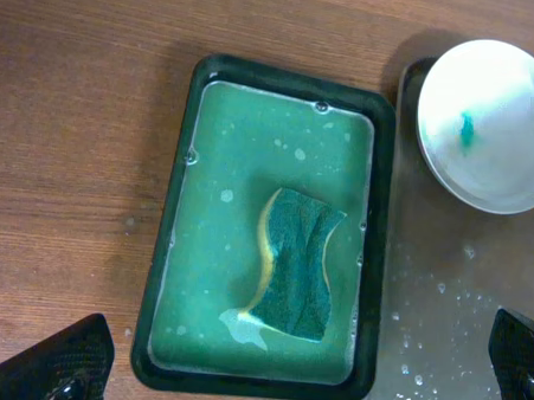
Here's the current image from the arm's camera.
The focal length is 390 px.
Q1. State whether the dark tray at (458, 337) appears left or right of the gripper. Return JSON.
A1. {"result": "right"}

Q2. Looking at this frame, how far are the fingertips from the sponge? (Unit: mm) Return JSON.
A2. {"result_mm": 230}

Q3. Right or left: which way to slide the gripper toward the green tray at (172, 208)? Return JSON.
A3. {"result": "left"}

Q4. Approach-axis distance from fingertips to the green tray at (172, 208), please. (Unit: mm) Return JSON.
A4. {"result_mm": 218}

Q5. Along the viewing direction, how far away is the dark tray at (458, 337)? (Unit: mm) Return JSON.
A5. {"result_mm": 371}

